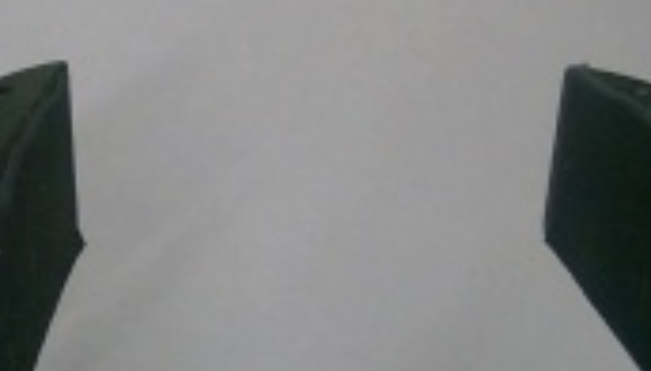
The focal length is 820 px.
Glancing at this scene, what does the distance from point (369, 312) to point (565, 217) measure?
8.2 cm

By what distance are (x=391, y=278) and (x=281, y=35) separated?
0.219 ft

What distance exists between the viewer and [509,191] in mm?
222

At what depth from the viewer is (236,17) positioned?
205mm

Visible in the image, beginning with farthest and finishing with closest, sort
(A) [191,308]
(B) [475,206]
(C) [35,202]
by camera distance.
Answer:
(B) [475,206], (A) [191,308], (C) [35,202]

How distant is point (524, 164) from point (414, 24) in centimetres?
4.9

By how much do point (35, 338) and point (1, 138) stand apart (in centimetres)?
2.3

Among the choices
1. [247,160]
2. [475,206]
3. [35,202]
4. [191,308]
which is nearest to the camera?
[35,202]

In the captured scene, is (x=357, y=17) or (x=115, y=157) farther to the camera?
(x=357, y=17)

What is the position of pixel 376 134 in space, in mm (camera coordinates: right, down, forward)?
(12, -13, 210)

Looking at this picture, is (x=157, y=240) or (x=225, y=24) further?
(x=225, y=24)

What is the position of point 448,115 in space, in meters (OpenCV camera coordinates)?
(0.032, -0.019, 0.224)

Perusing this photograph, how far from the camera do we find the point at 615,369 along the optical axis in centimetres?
21.2

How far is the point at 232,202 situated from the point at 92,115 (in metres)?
0.036

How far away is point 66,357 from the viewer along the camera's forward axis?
15.2 centimetres

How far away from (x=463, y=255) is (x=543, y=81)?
7.0 centimetres

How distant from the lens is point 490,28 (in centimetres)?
24.6

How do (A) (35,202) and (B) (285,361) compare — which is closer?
(A) (35,202)

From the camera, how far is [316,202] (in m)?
0.193

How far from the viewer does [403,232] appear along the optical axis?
0.657 feet

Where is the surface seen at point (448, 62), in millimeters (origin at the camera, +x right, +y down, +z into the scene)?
(34, -35, 232)

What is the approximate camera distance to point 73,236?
0.365 ft

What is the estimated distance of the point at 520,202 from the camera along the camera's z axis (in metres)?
0.222
